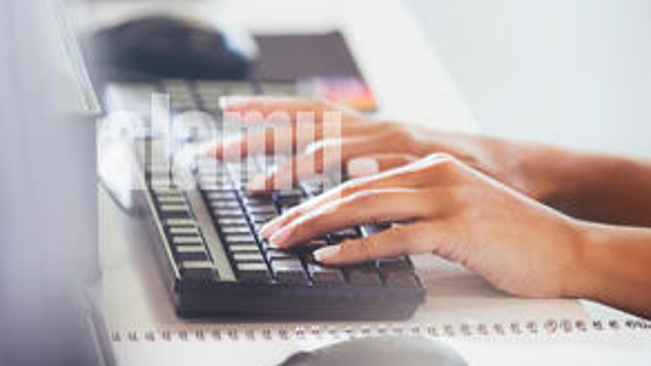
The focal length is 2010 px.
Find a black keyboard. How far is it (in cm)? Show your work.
Pixel: (237, 246)
Edge pixels: (110, 106), (406, 318)
Size in the image = sqrt((406 - 110)**2 + (318 - 106)**2) = 364 px
Real size ~ 20.7 cm
Distance from the camera = focal length * real size / size in the image = 2010 * 20.7 / 364 = 114.3 cm
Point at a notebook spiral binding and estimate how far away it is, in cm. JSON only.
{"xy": [382, 331], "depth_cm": 112.7}
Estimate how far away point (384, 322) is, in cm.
113.7
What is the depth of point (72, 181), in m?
1.09
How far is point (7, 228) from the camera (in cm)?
98.5
